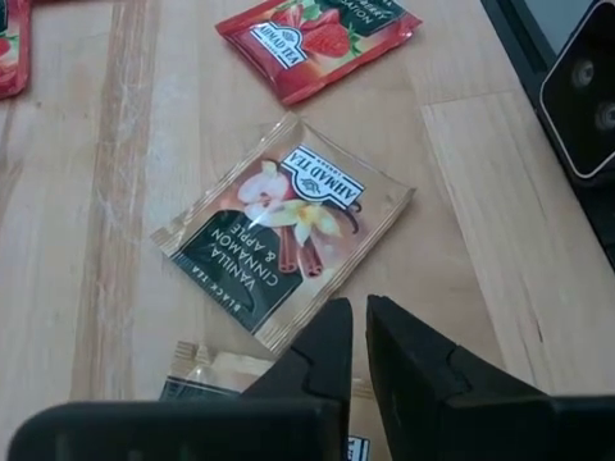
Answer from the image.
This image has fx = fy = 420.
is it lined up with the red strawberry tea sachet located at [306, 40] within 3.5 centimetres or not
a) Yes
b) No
b

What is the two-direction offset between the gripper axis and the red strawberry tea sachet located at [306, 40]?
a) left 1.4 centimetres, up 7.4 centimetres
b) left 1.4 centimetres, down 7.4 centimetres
a

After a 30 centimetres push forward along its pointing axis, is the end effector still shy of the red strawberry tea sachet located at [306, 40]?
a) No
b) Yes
a

